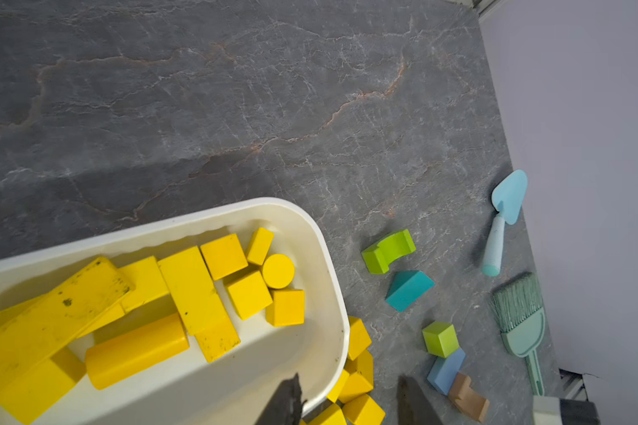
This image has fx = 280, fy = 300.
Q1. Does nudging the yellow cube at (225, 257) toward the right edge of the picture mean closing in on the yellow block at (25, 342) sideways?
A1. no

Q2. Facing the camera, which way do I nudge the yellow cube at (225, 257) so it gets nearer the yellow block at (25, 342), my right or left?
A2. right

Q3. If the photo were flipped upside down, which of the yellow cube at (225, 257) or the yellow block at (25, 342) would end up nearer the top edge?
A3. the yellow block

